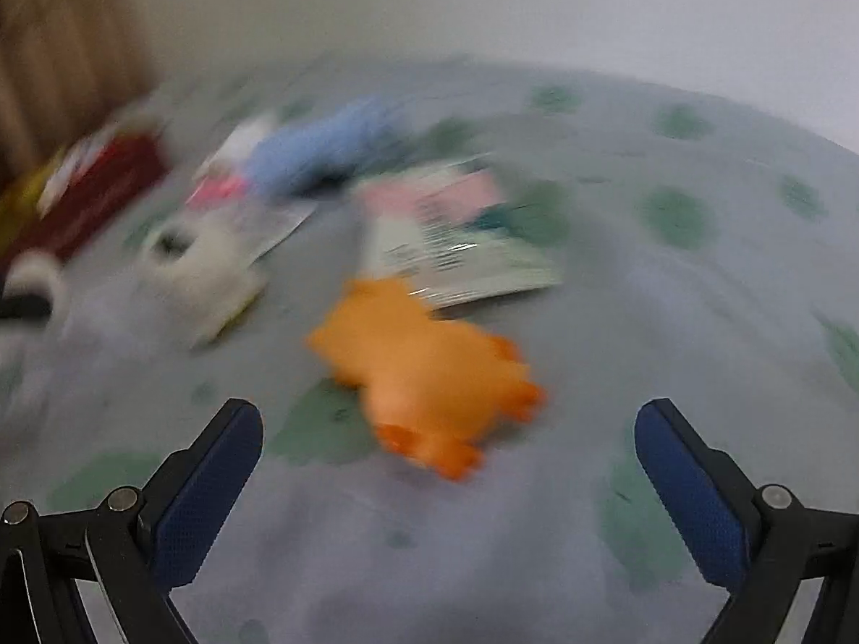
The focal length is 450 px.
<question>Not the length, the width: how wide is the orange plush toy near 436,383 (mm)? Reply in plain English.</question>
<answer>The physical width of the orange plush toy near 436,383 comes out to 50 millimetres.</answer>
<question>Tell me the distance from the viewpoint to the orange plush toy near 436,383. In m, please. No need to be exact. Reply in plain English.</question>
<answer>The orange plush toy near 436,383 appears at a camera distance of 0.14 metres.</answer>
